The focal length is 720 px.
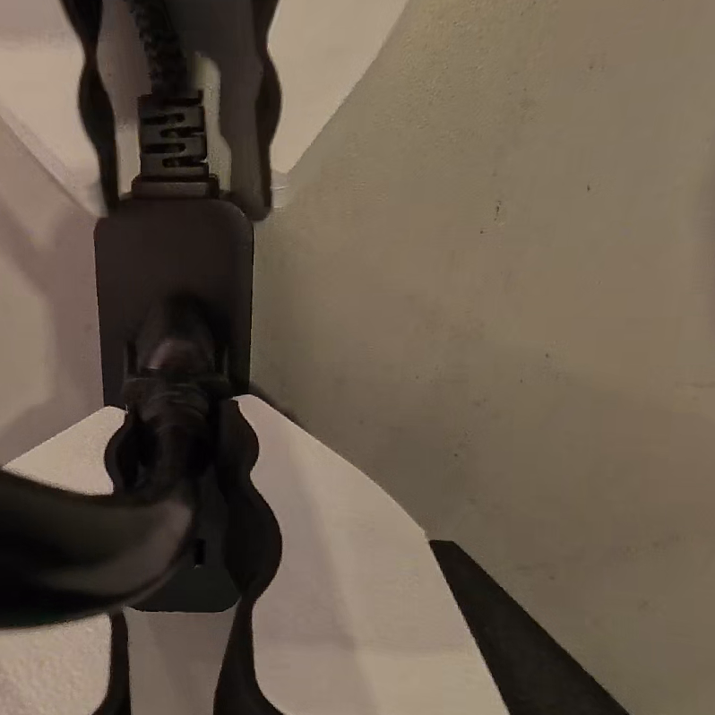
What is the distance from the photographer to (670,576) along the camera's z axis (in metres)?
0.251

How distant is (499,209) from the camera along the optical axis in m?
0.206

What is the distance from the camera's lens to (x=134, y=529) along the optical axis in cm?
5.6

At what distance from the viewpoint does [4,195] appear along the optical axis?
0.181 meters

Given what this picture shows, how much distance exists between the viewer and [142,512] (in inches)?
2.35

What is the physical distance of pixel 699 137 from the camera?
0.210m

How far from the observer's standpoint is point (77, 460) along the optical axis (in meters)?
0.100
